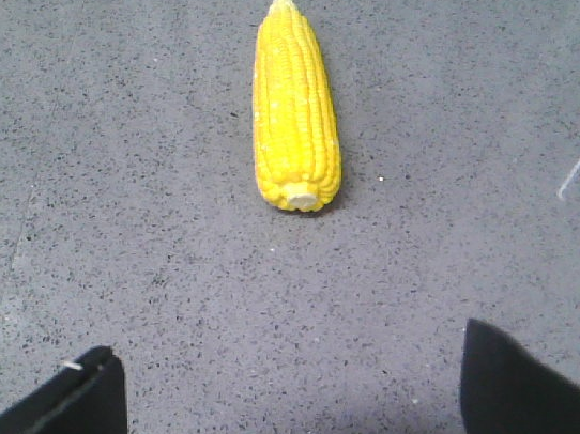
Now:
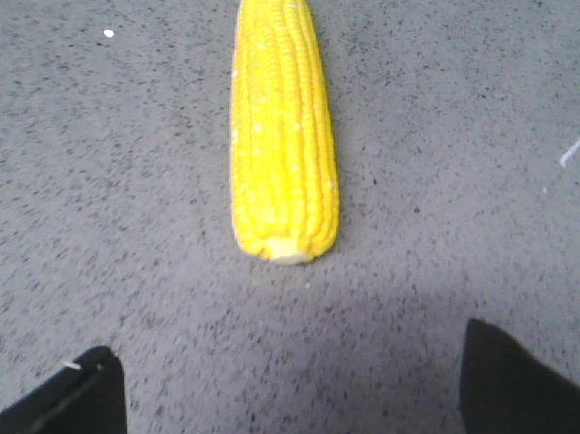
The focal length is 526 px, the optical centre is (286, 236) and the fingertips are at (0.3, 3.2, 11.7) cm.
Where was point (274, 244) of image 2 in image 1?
[289, 187]
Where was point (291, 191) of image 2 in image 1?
[301, 145]
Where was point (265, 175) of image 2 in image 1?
[281, 135]
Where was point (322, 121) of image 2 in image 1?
[325, 101]
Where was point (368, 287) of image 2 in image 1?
[369, 232]
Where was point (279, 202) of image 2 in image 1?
[292, 152]
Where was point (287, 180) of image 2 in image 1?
[298, 137]
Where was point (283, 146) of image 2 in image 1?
[294, 115]
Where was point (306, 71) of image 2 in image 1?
[311, 66]
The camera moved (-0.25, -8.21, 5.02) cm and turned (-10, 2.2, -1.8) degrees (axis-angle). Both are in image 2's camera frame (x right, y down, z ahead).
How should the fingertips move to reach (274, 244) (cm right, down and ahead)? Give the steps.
Same point in image 1: (289, 187)
Lens distortion: small
Without the rotation = (289, 187) rotated by (10, -2.2, 1.8) degrees = (272, 92)
Parallax in y = 92 − 244 = -152 px
Pixels from centre = 92 − 236 = -144 px
Depth = (focal length × move down − pixels from centre × move ahead) / parallax = (526 × (-8.21) − (-144) × 5.02) / (-152) = (-4318.46 − (-722.88)) / (-152) = -3595.58 / (-152) = 23.7 cm
Right of the camera = (x − centre x) × depth / focal length = (274 − 286) × 23.7 / 526 = -0.5 cm
Down from the camera = (y − centre y) × depth / focal length = (244 − 236) × 23.7 / 526 = 0.4 cm
From the fingertips = (right, down, depth) − fingertips = (-0.5, 0.4, 23.7) − (0.3, 3.2, 11.7) = (-0.8, -2.8, 12.0) cm
Between the fingers? no
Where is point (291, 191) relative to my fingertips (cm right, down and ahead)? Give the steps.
Same point in image 1: (301, 145)
Lens distortion: small
Without the rotation = (301, 145) rotated by (10, -2.2, 1.8) degrees = (285, 47)
Parallax in y = 47 − 191 = -144 px
Pixels from centre = 47 − 236 = -189 px
Depth = (focal length × move down − pixels from centre × move ahead) / parallax = (526 × (-8.21) − (-189) × 5.02) / (-144) = (-4318.46 − (-948.78)) / (-144) = -3369.68 / (-144) = 23.4 cm
Right of the camera = (x − centre x) × depth / focal length = (291 − 286) × 23.4 / 526 = 0.2 cm
Down from the camera = (y − centre y) × depth / focal length = (191 − 236) × 23.4 / 526 = -2.0 cm
From the fingertips = (right, down, depth) − fingertips = (0.2, -2.0, 23.4) − (0.3, 3.2, 11.7) = (-0.1, -5.2, 11.7) cm
Between the fingers? no
